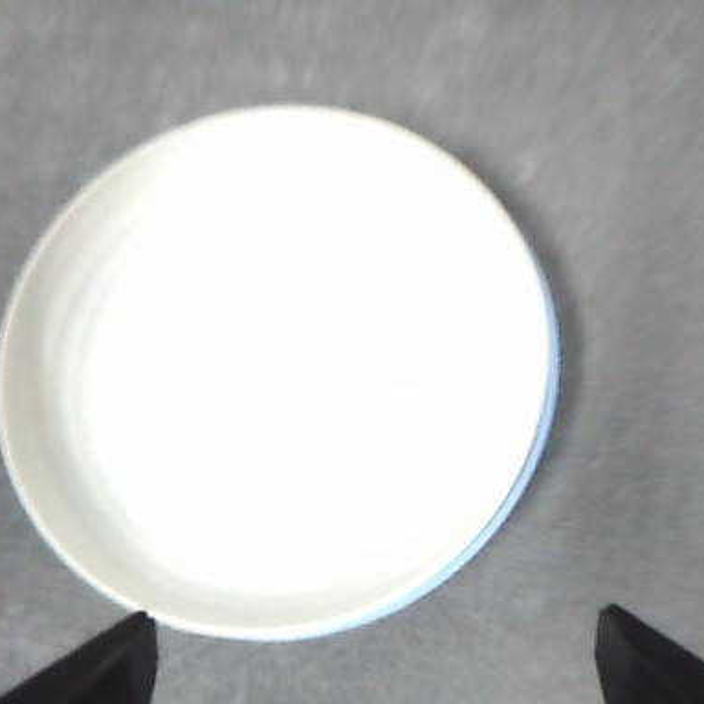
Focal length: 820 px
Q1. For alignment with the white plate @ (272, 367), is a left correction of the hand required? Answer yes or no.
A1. Yes.

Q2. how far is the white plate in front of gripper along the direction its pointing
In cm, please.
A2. 21.6

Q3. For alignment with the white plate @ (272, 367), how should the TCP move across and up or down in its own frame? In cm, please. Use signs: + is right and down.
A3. (-4.2, 2.2)

